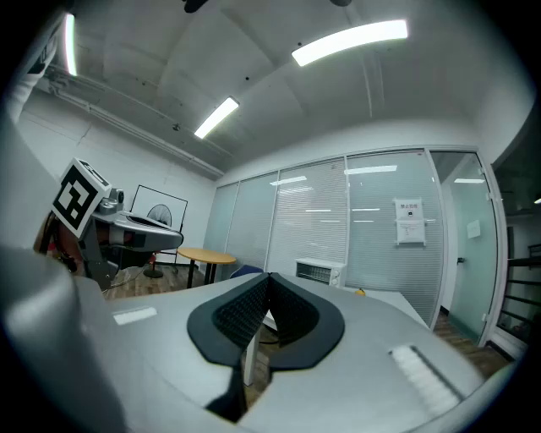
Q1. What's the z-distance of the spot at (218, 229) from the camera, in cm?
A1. Close to 279.6 cm.

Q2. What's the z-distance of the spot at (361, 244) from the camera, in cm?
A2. Close to 115.7 cm.

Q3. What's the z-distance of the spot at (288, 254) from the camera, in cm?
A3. Close to 164.1 cm.

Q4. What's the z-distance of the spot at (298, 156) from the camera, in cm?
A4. Close to 196.7 cm.

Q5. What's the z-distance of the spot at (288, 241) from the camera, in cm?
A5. Close to 169.6 cm.

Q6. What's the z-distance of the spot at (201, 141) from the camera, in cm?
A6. Close to 287.6 cm.

